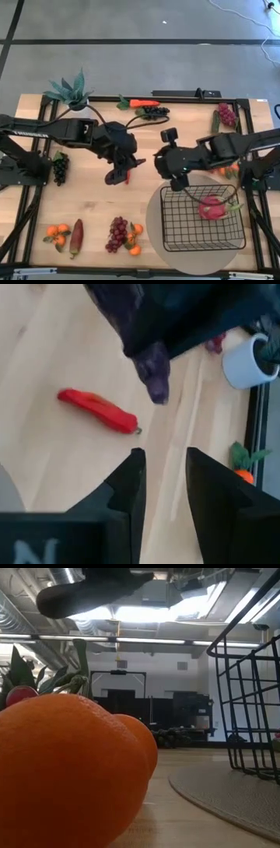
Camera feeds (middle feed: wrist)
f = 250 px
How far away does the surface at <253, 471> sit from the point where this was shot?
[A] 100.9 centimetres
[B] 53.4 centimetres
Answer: [B]
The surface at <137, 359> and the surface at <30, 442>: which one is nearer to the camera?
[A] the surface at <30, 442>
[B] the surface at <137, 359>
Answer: [B]
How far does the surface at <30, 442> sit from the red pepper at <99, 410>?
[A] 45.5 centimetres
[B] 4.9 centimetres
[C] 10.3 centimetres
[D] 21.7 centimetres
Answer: [C]
